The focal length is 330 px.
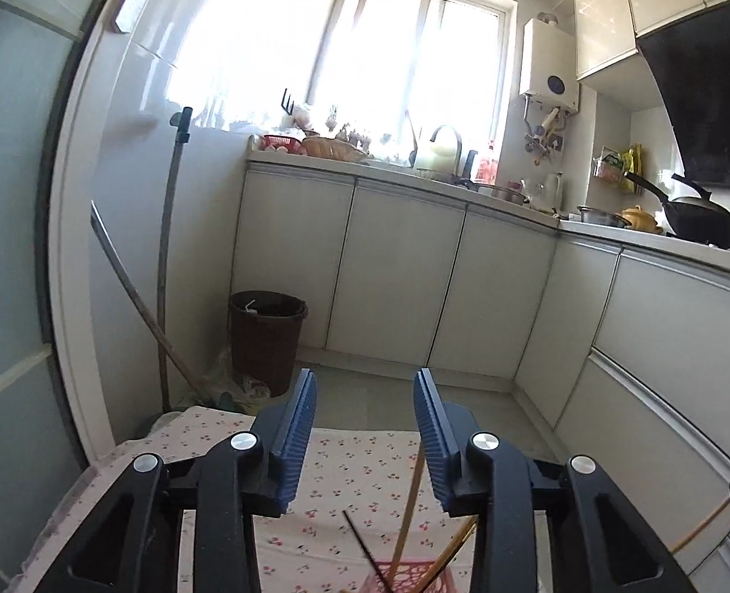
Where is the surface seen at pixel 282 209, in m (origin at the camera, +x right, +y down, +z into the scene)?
(-0.292, -0.309, 1.127)

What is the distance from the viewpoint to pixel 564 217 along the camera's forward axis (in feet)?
3.972

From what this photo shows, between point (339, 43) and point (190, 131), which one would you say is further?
point (339, 43)

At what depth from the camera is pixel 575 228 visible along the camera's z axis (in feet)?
3.295

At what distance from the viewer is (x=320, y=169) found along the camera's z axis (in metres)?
1.091

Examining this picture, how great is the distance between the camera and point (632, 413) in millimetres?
614

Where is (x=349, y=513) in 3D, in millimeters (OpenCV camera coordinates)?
(-21, 292, 379)

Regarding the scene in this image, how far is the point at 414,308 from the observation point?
4.022 ft

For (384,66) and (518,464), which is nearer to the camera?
(518,464)

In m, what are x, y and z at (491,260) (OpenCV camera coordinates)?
(0.469, -0.133, 1.174)

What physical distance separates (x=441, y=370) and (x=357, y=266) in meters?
0.539

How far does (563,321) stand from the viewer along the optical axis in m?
1.036

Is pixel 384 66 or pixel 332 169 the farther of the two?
pixel 384 66

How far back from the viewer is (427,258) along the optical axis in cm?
117.4

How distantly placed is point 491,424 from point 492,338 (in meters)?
0.347

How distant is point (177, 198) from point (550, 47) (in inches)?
76.11

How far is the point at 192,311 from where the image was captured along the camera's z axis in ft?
2.988

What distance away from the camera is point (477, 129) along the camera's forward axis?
1620 millimetres

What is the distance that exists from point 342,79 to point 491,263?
1.320 m

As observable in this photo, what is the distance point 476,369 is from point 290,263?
0.850 meters

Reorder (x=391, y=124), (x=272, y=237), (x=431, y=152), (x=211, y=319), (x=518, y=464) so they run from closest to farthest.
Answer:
1. (x=518, y=464)
2. (x=211, y=319)
3. (x=272, y=237)
4. (x=431, y=152)
5. (x=391, y=124)

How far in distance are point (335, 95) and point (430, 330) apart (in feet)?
4.487

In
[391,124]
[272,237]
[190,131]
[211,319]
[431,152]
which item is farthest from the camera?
[391,124]
